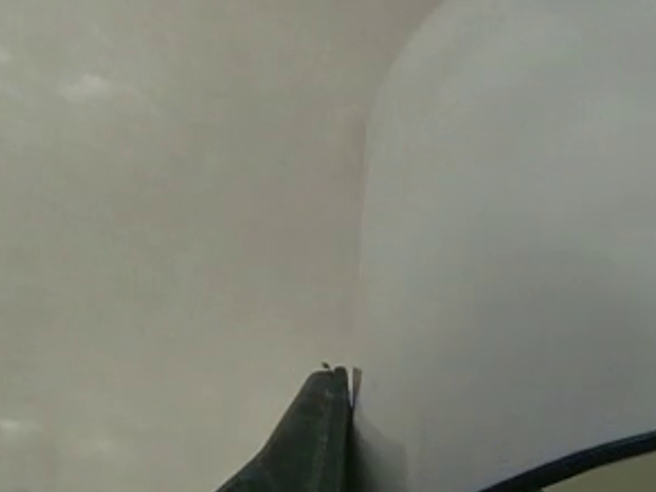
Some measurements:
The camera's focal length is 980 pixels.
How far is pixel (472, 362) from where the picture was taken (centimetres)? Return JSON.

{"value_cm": 9.9}

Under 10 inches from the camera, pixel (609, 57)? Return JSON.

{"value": true}

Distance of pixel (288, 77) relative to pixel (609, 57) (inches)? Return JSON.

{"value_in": 7.1}

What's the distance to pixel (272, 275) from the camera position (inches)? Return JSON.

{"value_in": 11.9}

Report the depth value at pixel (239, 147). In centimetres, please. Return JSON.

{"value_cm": 29.6}

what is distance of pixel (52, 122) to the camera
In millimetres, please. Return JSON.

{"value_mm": 301}

